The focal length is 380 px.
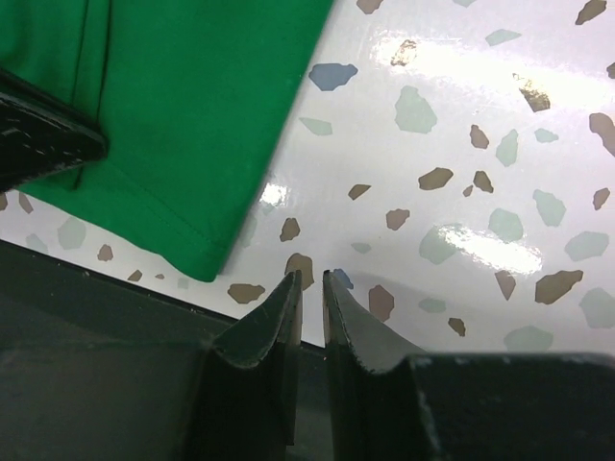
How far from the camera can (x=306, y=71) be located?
0.516ft

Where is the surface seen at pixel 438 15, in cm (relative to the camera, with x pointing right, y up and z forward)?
(4.7, 8.4, 14.3)

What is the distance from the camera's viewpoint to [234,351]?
73 mm

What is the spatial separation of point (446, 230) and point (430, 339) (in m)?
0.052

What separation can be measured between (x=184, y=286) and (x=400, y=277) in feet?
0.360

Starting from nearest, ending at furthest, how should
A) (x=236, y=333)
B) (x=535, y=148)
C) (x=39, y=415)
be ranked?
1. (x=39, y=415)
2. (x=236, y=333)
3. (x=535, y=148)

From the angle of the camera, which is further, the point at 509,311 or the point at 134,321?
the point at 134,321

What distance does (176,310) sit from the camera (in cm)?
19.8

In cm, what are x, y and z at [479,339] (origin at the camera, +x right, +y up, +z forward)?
(7.4, -4.6, 16.9)

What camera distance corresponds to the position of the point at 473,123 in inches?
5.87

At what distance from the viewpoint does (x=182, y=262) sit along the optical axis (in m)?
0.185

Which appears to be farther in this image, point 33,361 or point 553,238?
point 553,238

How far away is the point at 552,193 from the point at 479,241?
3.3 centimetres

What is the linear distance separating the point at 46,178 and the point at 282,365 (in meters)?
0.184

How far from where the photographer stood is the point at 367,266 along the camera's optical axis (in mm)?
172

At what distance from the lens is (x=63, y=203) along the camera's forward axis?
0.197 meters

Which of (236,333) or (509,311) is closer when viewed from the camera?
(236,333)

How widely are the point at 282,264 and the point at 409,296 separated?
0.199 ft

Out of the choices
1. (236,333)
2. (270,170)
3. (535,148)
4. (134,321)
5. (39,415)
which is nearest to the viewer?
(39,415)

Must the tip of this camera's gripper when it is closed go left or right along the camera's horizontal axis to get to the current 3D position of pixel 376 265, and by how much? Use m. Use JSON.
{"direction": "right", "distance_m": 0.029}

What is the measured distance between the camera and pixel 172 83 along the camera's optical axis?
16.7 centimetres

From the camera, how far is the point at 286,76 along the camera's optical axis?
157mm

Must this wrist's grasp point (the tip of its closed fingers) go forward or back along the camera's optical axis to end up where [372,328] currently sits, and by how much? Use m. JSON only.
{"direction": "back", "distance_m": 0.060}

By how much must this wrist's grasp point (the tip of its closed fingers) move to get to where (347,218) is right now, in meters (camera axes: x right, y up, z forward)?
(0.016, 0.026, 0.020)

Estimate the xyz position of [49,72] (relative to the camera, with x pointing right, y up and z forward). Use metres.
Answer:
(-0.125, 0.077, 0.176)

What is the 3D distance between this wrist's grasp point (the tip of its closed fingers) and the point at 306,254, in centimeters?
3.0
